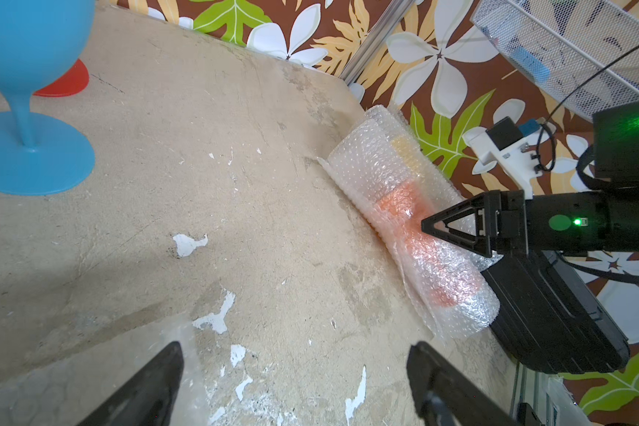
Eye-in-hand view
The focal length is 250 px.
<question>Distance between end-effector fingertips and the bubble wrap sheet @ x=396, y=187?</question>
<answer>30.3cm.</answer>
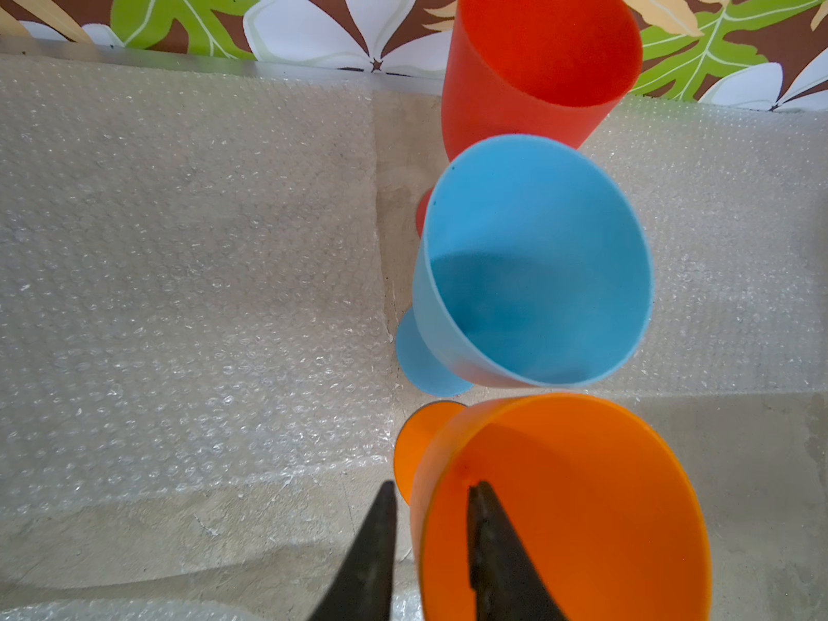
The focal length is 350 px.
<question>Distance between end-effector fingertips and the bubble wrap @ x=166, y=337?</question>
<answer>23.5cm.</answer>
